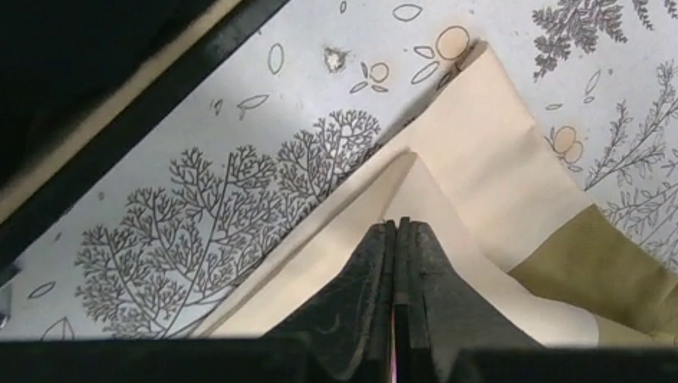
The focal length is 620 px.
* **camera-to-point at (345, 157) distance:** 6.8 in
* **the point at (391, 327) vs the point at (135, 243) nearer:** the point at (391, 327)
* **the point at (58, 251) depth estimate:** 6.0 in
